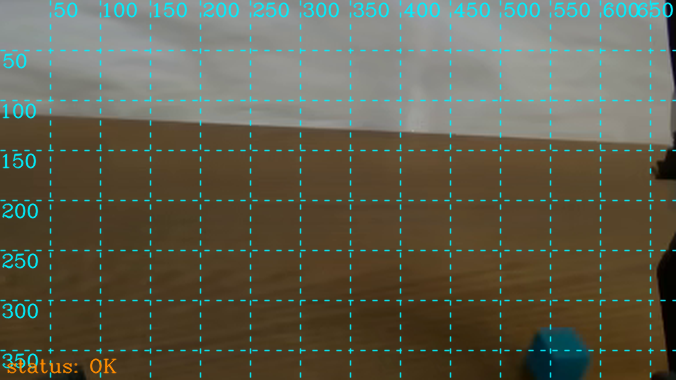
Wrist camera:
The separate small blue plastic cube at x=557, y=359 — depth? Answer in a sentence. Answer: Looking through the camera, the separate small blue plastic cube at x=557, y=359 is about 13.4 inches away.
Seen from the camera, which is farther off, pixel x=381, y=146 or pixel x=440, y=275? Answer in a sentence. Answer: Of pixel x=381, y=146 and pixel x=440, y=275, the more distant from the viewpoint is pixel x=381, y=146.
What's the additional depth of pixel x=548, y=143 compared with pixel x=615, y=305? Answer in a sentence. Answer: The depth gap between pixel x=615, y=305 and the farther pixel x=548, y=143 is 11.4 inches.
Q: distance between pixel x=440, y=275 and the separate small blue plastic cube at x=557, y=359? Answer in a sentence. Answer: The segment joining pixel x=440, y=275 and the separate small blue plastic cube at x=557, y=359 has a length of 4.8 inches.
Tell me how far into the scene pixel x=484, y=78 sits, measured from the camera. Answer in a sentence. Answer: Measured from the camera, pixel x=484, y=78 is 26.5 inches away.
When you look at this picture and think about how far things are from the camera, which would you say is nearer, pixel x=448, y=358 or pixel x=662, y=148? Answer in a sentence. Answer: Depth-wise, of pixel x=448, y=358 and pixel x=662, y=148, the nearer is pixel x=448, y=358.
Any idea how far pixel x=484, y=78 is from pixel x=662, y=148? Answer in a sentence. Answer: The actual distance between pixel x=484, y=78 and pixel x=662, y=148 is close to 11.7 inches.
